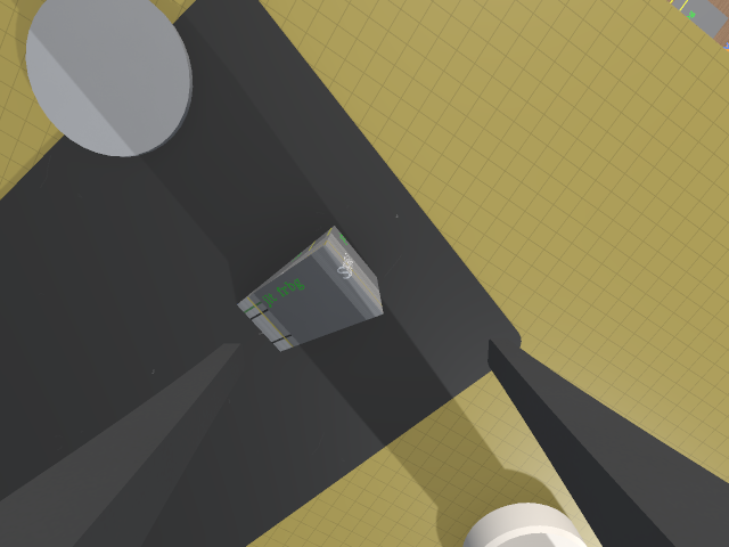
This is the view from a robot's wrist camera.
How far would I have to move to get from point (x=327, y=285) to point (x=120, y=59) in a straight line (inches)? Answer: 6.4 in.
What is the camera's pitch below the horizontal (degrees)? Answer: 76°.
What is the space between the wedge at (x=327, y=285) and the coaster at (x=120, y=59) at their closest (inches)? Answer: 3.7 in.
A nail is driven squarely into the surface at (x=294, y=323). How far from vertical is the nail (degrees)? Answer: 40°.
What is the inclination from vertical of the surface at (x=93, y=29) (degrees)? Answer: 90°.
